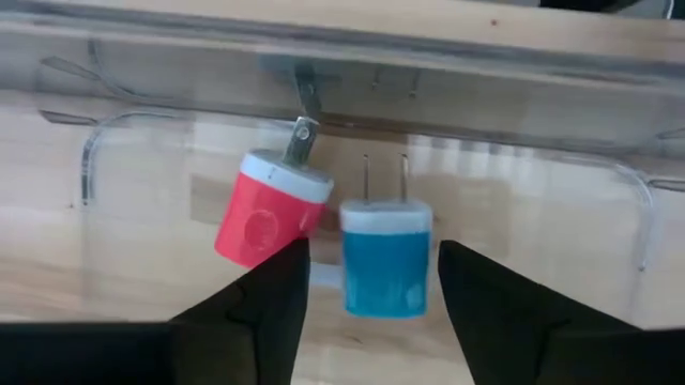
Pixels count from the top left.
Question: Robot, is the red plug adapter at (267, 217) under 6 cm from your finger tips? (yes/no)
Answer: Yes.

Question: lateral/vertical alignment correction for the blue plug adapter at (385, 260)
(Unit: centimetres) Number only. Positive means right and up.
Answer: (0.3, -0.1)

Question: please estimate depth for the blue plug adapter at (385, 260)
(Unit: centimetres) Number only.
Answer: 10.7

